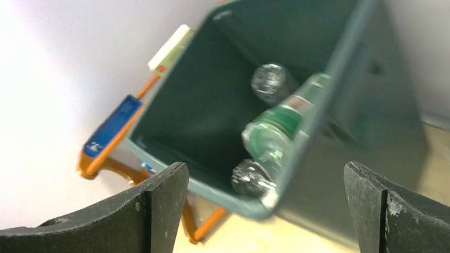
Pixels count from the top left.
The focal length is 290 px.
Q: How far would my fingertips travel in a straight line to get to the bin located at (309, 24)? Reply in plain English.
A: Roughly 29.1cm.
